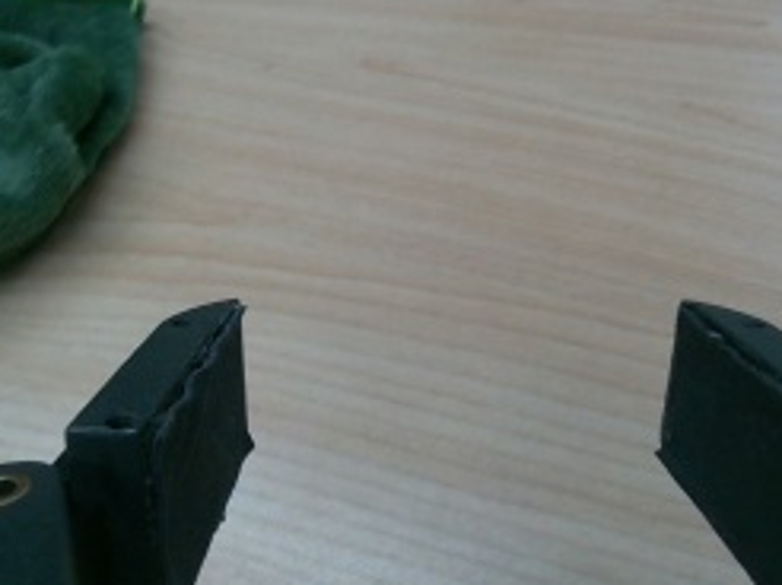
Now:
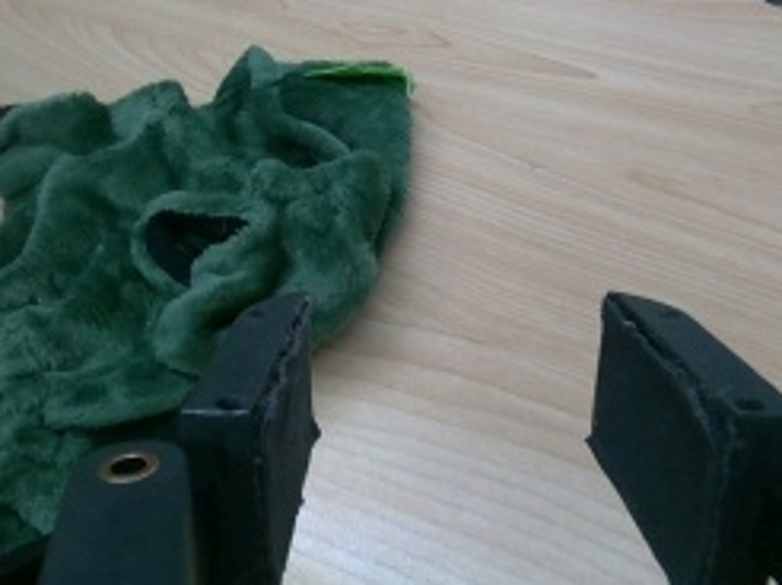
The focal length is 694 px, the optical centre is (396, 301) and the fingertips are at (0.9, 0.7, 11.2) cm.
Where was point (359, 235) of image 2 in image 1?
[51, 117]
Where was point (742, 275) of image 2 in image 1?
[460, 133]
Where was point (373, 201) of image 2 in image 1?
[77, 93]
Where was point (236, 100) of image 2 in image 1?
out of view
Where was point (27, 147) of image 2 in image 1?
out of view
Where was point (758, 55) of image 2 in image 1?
out of view
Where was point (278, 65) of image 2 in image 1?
out of view
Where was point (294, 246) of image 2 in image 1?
out of view
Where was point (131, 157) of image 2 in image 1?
out of view
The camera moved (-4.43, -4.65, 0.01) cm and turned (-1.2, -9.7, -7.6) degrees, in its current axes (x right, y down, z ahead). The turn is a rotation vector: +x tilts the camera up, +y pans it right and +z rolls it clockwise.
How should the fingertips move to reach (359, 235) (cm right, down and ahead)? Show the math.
In image 1: (51, 117)
Lens distortion: small
Corrected for the turn = (51, 117) rotated by (1.2, 9.7, 7.6) degrees = (211, 79)
Disparity in y = 79 - 235 = -156 px
Pixels from centre = 79 - 301 = -222 px
Depth = (focal length * move down - pixels from centre * move ahead) / disparity = (694 * (-4.65) - (-222) * 0.01) / (-156) = (-3227.1 - (-2.22)) / (-156) = -3224.88 / (-156) = 20.7 cm
Right of the camera = (x - centre x) * depth / focal length = (359 - 396) * 20.7 / 694 = -1.1 cm
Down from the camera = (y - centre y) * depth / focal length = (235 - 301) * 20.7 / 694 = -2.0 cm
From the fingertips = (right, down, depth) - fingertips = (-1.1, -2.0, 20.7) - (0.9, 0.7, 11.2) = (-2.0, -2.7, 9.5) cm
If I closed now, would that point be between the fingertips? no
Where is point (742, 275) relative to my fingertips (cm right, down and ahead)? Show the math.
In image 1: (460, 133)
Lens distortion: small
Corrected for the turn = (460, 133) rotated by (1.2, 9.7, 7.6) degrees = (606, 130)
Disparity in y = 130 - 275 = -145 px
Pixels from centre = 130 - 301 = -171 px
Depth = (focal length * move down - pixels from centre * move ahead) / disparity = (694 * (-4.65) - (-171) * 0.01) / (-145) = (-3227.1 - (-1.71)) / (-145) = -3225.39 / (-145) = 22.2 cm
Right of the camera = (x - centre x) * depth / focal length = (742 - 396) * 22.2 / 694 = 11.1 cm
Down from the camera = (y - centre y) * depth / focal length = (275 - 301) * 22.2 / 694 = -0.8 cm
From the fingertips = (right, down, depth) - fingertips = (11.1, -0.8, 22.2) - (0.9, 0.7, 11.2) = (10.2, -1.5, 11.0) cm
If I closed now, would that point be between the fingertips? no
